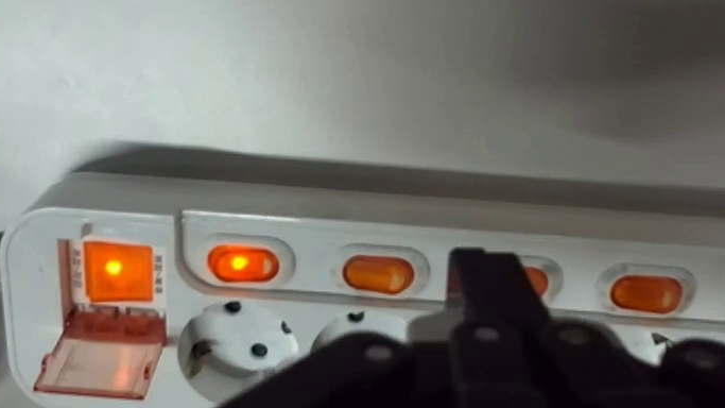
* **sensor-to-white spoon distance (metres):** No white spoon in view
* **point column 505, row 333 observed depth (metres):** 0.13
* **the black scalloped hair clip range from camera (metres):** Not in the image
